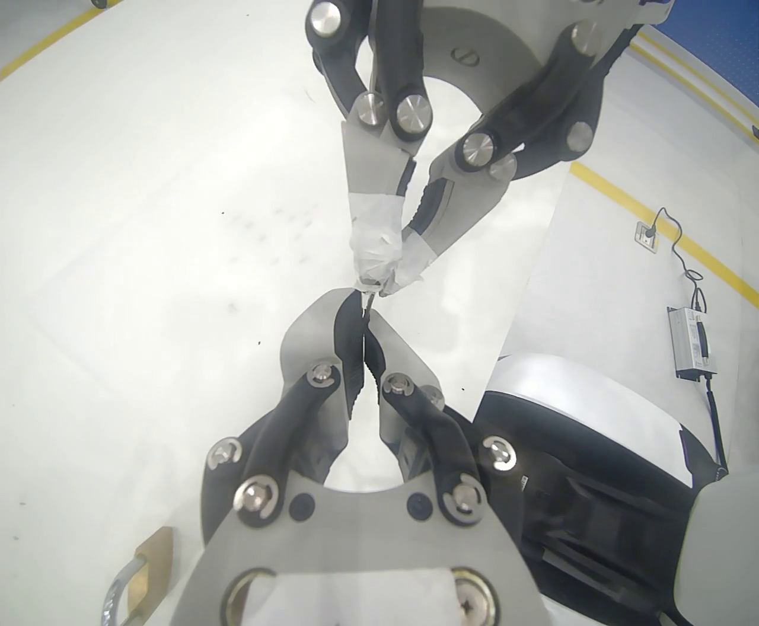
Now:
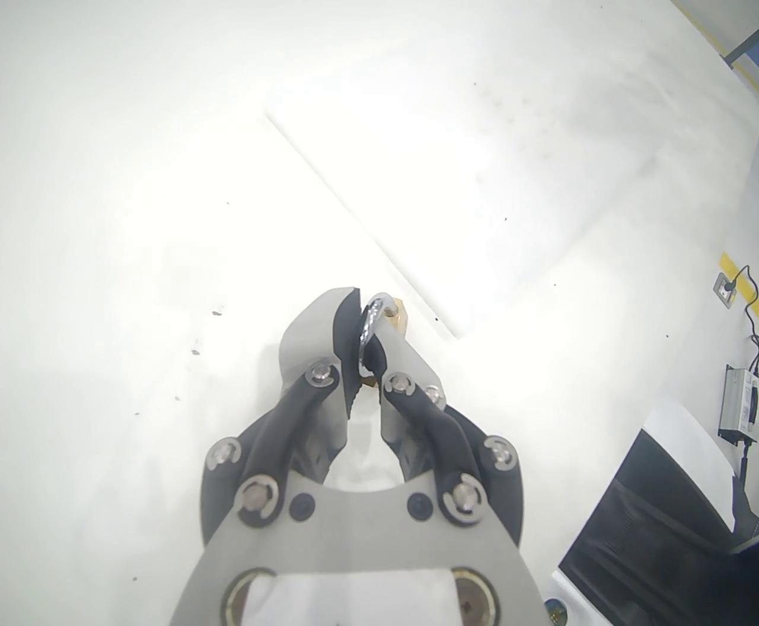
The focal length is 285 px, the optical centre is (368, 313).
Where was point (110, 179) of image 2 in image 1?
out of view
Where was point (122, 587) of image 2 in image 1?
out of view
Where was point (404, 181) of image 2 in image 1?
[163, 332]
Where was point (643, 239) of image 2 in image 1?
[425, 299]
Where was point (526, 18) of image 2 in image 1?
[285, 108]
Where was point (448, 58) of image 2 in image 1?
[199, 189]
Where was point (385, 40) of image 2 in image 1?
[135, 192]
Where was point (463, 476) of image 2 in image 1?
on the gripper
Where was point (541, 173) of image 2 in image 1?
[302, 275]
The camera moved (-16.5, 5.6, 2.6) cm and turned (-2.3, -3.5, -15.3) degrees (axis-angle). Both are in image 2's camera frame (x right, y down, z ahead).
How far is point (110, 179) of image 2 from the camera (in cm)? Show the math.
Same point in image 1: out of view, so can't triangulate
Depth: about 16.2 cm
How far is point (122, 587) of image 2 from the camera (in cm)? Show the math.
Same point in image 1: out of view, so can't triangulate
Depth: about 12.6 cm
